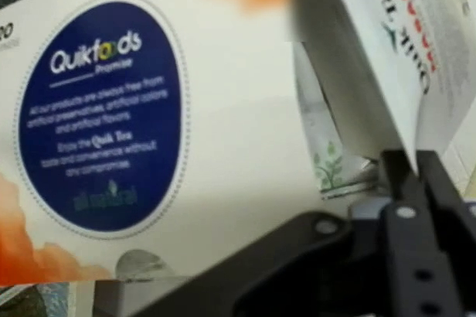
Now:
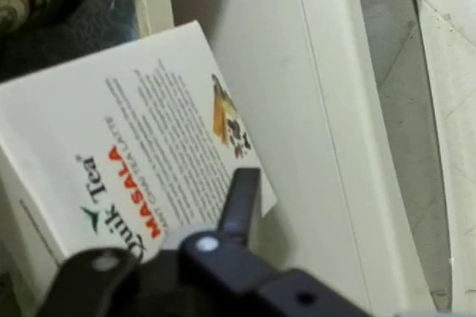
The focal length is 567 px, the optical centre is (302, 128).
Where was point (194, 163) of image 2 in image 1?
hidden
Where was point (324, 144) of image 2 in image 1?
hidden
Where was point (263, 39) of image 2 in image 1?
hidden
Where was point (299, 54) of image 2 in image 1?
hidden
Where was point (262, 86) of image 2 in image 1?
hidden
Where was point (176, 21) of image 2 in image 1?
out of view
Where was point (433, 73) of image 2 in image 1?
hidden
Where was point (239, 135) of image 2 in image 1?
hidden
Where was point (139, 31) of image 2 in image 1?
hidden
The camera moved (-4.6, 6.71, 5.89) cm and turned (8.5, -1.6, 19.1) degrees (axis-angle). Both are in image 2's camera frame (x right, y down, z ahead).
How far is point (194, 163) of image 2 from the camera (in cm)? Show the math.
Match in image 1: hidden, so can't triangulate
Depth by eye ≈ 22.6 cm
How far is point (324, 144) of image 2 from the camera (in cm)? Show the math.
Match in image 1: hidden, so can't triangulate
Depth by eye ≈ 37.3 cm
